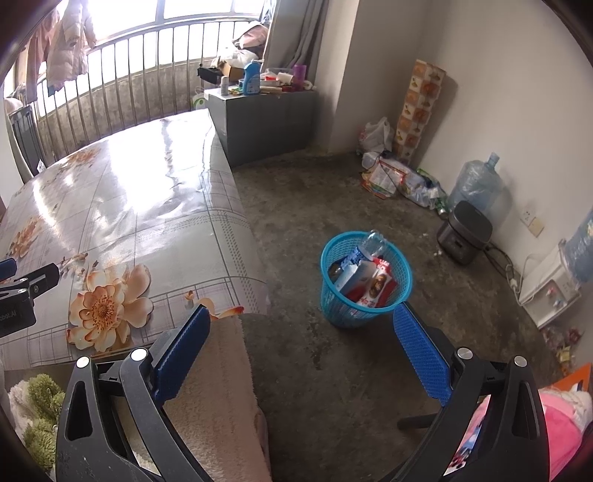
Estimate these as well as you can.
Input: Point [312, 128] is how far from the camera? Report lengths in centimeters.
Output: around 140.5 centimeters
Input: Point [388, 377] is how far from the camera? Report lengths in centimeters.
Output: around 62.6 centimeters
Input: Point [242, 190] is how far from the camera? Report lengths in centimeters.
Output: around 111.1 centimeters
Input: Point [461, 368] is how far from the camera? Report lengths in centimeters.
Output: around 5.8 centimeters
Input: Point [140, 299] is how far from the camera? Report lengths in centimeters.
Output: around 18.0 centimeters
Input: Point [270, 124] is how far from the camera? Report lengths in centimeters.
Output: around 112.5 centimeters
